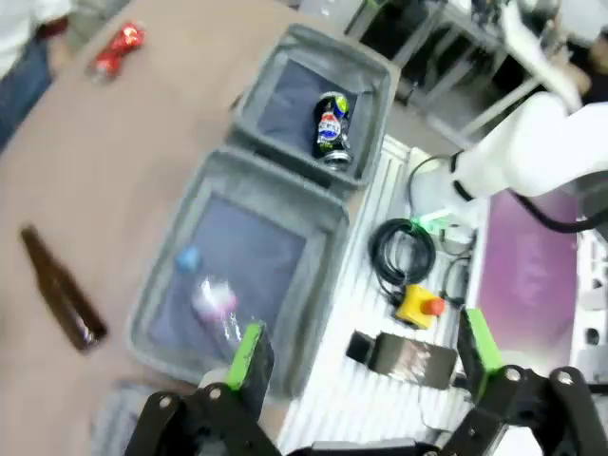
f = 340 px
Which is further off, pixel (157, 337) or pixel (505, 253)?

Pixel (505, 253).

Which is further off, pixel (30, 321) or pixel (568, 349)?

Pixel (568, 349).

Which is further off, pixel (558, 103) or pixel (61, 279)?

Pixel (558, 103).

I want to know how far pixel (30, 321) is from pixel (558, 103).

0.919 m.

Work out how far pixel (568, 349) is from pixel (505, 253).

0.324 m.

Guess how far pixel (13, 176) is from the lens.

0.393 m.

